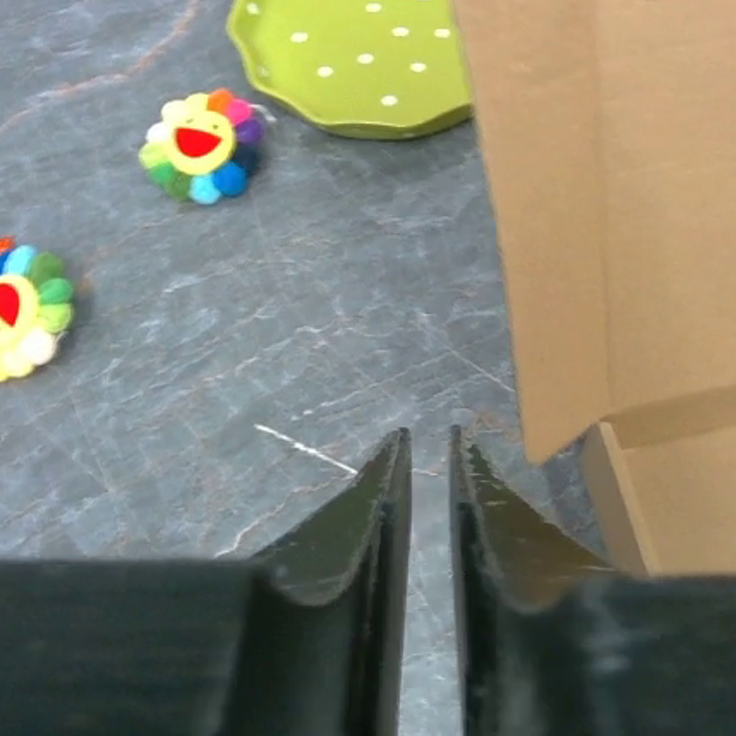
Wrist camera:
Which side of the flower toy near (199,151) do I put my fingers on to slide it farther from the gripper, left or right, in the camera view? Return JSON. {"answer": "right"}
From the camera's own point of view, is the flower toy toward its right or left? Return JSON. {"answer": "left"}
